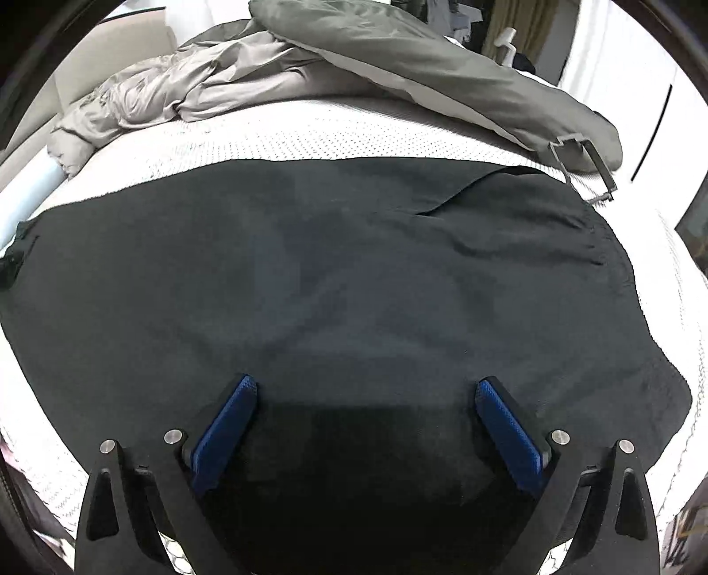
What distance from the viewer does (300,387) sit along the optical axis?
0.119m

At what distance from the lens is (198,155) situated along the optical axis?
0.300 m

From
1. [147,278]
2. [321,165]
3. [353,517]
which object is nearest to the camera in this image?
[353,517]

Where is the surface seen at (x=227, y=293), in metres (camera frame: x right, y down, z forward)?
(-0.082, -0.006, 0.149)

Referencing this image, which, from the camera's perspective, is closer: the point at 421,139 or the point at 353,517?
the point at 353,517

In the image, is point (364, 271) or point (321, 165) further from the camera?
point (321, 165)

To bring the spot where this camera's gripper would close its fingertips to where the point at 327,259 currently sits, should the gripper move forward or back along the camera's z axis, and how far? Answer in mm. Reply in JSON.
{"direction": "forward", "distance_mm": 30}

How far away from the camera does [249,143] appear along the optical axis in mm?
314

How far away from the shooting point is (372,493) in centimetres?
9.4

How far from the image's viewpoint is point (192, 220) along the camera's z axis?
18.3cm

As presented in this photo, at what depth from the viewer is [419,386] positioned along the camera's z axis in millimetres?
121

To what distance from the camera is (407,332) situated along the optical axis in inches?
5.33

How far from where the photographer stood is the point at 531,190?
189 millimetres

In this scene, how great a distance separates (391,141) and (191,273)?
0.306 meters

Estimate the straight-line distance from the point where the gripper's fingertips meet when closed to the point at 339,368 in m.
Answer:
0.014

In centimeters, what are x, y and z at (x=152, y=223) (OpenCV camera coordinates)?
(-18.9, -7.1, 18.2)

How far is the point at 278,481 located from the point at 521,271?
0.606ft

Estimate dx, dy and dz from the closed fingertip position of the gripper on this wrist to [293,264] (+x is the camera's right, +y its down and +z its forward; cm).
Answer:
(-4.3, -5.9, 3.0)

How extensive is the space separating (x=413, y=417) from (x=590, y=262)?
0.194 metres

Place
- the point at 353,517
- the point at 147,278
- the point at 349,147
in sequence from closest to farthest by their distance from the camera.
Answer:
the point at 353,517
the point at 147,278
the point at 349,147

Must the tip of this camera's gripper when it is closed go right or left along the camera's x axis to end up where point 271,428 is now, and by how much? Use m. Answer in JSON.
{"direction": "left", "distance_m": 0.042}

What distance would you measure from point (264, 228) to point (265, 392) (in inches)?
4.56

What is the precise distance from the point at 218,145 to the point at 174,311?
0.314 meters

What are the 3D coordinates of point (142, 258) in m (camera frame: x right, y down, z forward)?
(-0.174, -0.034, 0.160)

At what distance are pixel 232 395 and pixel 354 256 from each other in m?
0.103

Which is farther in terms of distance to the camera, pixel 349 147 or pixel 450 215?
pixel 349 147

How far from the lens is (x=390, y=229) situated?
17.4 centimetres
